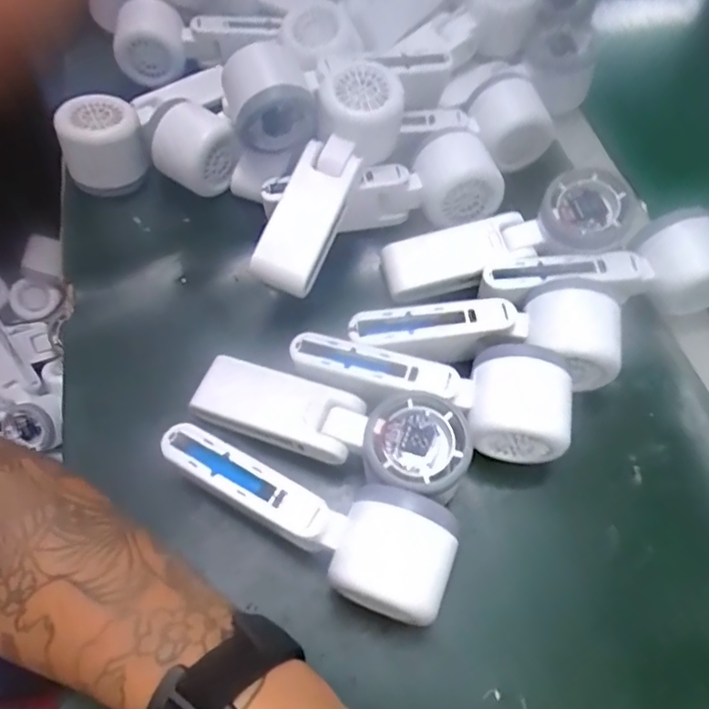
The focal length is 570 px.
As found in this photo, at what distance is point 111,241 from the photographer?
423mm

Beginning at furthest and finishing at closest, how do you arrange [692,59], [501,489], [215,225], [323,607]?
1. [692,59]
2. [215,225]
3. [501,489]
4. [323,607]

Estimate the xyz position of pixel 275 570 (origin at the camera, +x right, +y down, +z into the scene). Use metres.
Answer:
(-0.044, 0.122, 0.322)

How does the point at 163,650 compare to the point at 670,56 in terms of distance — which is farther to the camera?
the point at 670,56

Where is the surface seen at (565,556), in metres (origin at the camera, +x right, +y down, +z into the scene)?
(0.123, 0.117, 0.332)

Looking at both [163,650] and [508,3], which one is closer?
[163,650]

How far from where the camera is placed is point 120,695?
227 millimetres

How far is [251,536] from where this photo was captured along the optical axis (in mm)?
331

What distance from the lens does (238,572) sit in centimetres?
32.5

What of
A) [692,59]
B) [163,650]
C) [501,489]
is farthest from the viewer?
[692,59]

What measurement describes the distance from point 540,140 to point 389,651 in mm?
372

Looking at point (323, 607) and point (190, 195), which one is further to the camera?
point (190, 195)

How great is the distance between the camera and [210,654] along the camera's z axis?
22.5 cm

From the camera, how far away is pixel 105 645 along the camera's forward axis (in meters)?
0.230

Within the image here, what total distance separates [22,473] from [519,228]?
334 mm

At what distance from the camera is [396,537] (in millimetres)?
281

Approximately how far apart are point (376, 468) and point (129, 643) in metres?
0.138

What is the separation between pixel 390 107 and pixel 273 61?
10.9 cm

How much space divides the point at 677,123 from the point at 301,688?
127.9cm

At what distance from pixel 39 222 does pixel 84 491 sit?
1.460 feet

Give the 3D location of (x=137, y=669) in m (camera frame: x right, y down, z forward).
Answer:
(-0.086, 0.124, 0.225)

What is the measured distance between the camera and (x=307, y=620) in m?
0.310

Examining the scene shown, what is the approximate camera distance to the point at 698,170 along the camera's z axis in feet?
3.857
